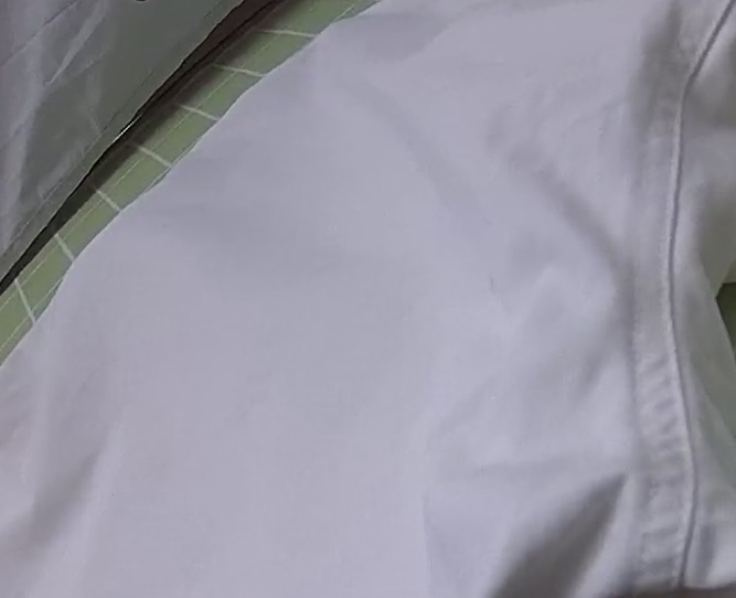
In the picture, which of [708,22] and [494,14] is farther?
[494,14]

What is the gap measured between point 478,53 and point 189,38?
327 mm

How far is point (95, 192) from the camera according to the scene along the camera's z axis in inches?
20.14

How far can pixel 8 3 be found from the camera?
0.453 m

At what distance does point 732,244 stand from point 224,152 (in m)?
0.211

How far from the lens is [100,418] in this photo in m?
0.256

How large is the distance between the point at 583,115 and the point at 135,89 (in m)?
0.382

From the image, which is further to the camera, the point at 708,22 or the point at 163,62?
the point at 163,62

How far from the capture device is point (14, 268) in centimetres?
50.9

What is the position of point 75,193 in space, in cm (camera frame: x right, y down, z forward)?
(-19.7, -7.6, 53.0)

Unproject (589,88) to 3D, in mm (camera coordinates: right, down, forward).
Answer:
(53, -54, 196)

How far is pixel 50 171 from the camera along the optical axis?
0.495 meters

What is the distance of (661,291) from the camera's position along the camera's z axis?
140 mm

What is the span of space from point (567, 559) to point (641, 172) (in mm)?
96

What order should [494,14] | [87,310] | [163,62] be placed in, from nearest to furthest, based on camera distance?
[494,14] < [87,310] < [163,62]

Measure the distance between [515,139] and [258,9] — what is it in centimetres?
42.4

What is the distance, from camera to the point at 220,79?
52.2 cm

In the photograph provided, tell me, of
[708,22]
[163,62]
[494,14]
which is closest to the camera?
[708,22]

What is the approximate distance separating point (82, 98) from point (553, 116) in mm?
378

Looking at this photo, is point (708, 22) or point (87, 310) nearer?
point (708, 22)

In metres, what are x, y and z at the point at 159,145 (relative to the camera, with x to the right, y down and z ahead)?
(-0.131, -0.099, 0.500)

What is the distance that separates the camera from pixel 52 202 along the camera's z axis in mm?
502

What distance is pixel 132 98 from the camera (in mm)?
506
